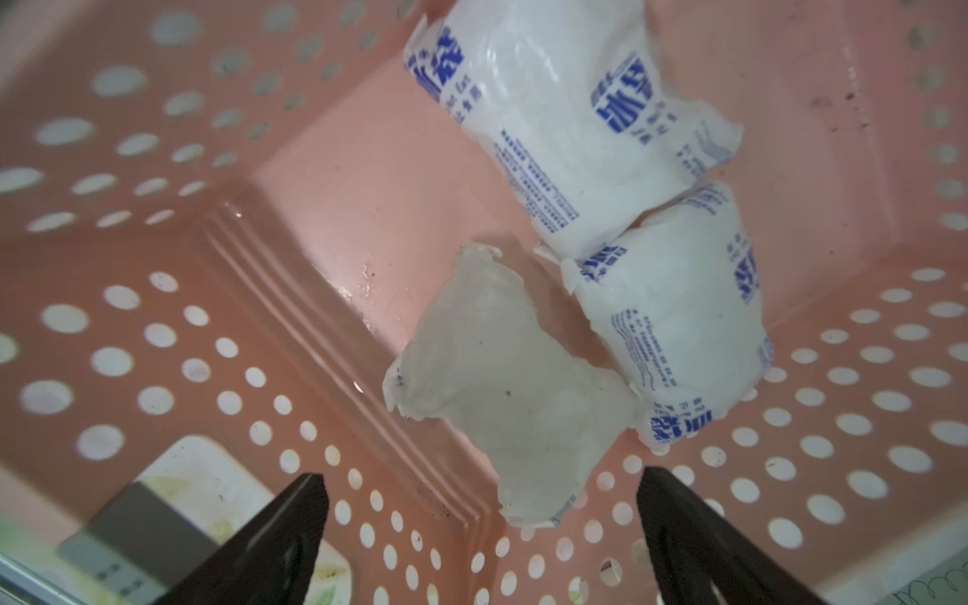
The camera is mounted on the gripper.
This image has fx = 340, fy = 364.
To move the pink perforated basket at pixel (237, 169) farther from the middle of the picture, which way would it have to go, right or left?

left

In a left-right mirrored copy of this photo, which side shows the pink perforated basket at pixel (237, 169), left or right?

right

